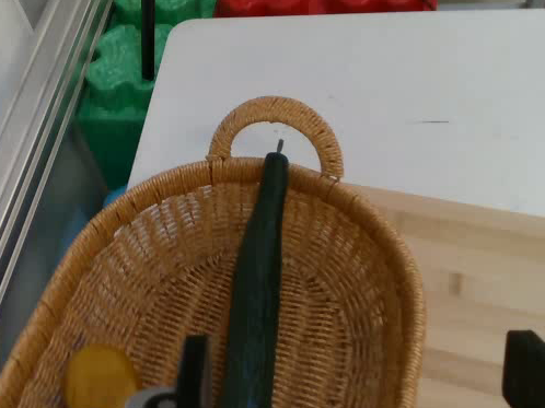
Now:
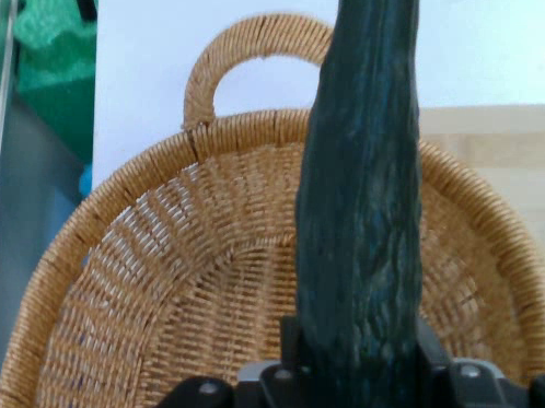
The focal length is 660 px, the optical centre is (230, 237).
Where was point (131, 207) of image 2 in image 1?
[157, 205]
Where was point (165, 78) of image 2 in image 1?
[198, 129]
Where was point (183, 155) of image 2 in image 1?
[202, 177]
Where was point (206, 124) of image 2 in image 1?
[223, 159]
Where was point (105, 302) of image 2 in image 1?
[122, 269]
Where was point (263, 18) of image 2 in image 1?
[276, 98]
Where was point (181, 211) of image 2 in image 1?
[190, 218]
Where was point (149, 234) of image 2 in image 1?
[164, 229]
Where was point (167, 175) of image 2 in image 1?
[188, 188]
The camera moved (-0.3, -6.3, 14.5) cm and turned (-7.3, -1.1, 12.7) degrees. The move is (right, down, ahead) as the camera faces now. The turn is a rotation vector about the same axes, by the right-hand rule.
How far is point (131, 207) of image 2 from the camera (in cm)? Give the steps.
Same point in image 1: (157, 205)
Lens distortion: small
With the camera's turn undone = (157, 205) rotated by (7.3, 1.1, -12.7) degrees = (154, 136)
Parallax in y = 136 − 207 = -71 px
Pixels from centre = 136 − 237 = -101 px
Depth = (focal length × move down − pixels from centre × move ahead) ÷ parallax = (660 × (-6.3) − (-101) × 14.5) ÷ (-71) = (-4158 − (-1464.5)) ÷ (-71) = -2693.5 ÷ (-71) = 37.9 cm
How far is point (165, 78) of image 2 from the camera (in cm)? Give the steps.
Same point in image 1: (198, 129)
Lens distortion: small
With the camera's turn undone = (198, 129) rotated by (7.3, 1.1, -12.7) degrees = (177, 50)
Parallax in y = 50 − 78 = -28 px
Pixels from centre = 50 − 237 = -187 px
Depth = (focal length × move down − pixels from centre × move ahead) ÷ parallax = (660 × (-6.3) − (-187) × 14.5) ÷ (-28) = (-4158 − (-2711.5)) ÷ (-28) = -1446.5 ÷ (-28) = 51.7 cm
